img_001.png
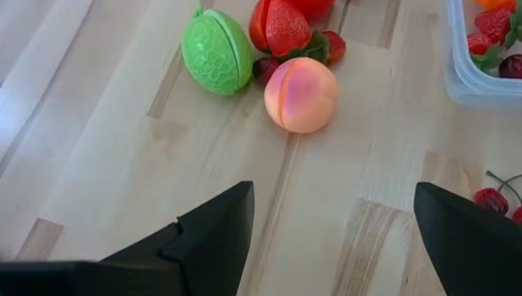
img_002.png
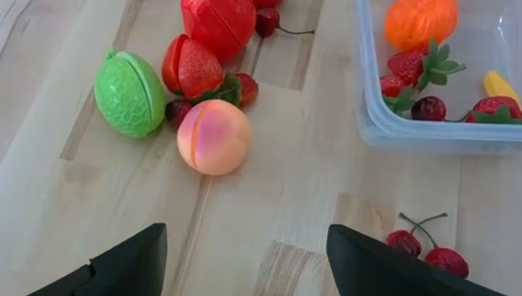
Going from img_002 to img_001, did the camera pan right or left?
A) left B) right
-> A
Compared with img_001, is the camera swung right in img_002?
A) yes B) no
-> A
